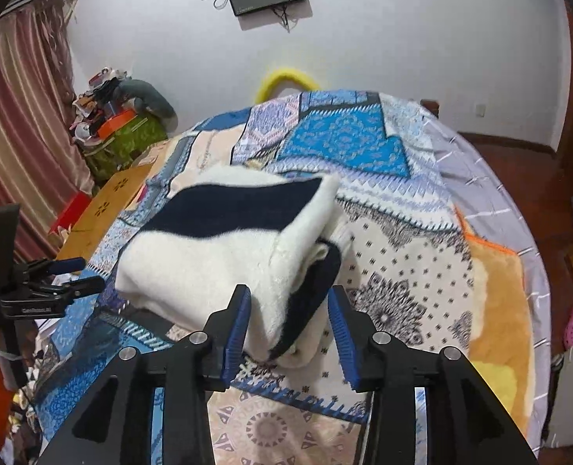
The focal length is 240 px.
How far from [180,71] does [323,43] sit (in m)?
0.94

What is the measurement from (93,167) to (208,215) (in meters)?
1.92

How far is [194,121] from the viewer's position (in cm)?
154.9

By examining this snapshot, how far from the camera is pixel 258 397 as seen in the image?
0.508 ft

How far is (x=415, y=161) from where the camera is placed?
0.38 m

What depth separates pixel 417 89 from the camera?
3.652ft

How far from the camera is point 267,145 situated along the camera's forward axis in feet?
1.80

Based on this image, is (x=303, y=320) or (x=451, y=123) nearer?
(x=303, y=320)

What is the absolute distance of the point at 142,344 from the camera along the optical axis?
0.19m

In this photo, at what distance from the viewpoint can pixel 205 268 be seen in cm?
17.5

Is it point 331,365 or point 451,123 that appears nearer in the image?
point 331,365

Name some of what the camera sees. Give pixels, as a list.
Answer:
- orange blanket (498, 307)

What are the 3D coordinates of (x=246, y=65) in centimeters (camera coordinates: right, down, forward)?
(-24.6, -101.8, 120.4)

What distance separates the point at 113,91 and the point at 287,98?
136.2cm

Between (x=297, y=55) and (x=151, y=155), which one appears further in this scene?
(x=297, y=55)

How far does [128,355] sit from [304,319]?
12.6 centimetres

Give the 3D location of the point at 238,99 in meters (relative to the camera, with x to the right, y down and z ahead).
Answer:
(-0.315, -0.870, 1.393)

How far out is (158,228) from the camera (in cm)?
22.4
